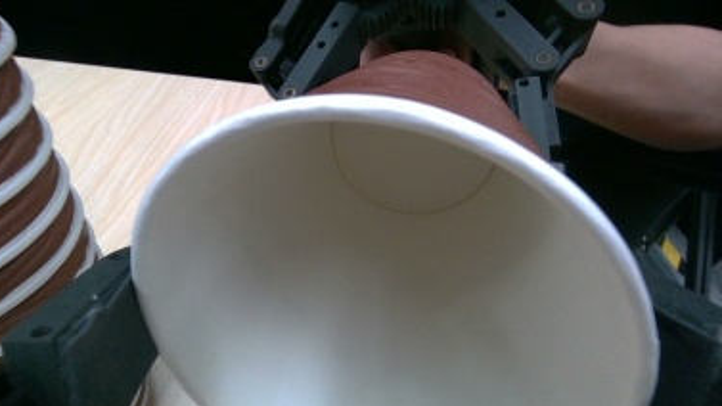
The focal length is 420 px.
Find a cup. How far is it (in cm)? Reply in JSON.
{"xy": [399, 278], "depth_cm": 12.1}
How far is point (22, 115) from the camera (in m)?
0.109
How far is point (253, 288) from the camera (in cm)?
9.9
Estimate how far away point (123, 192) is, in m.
0.341
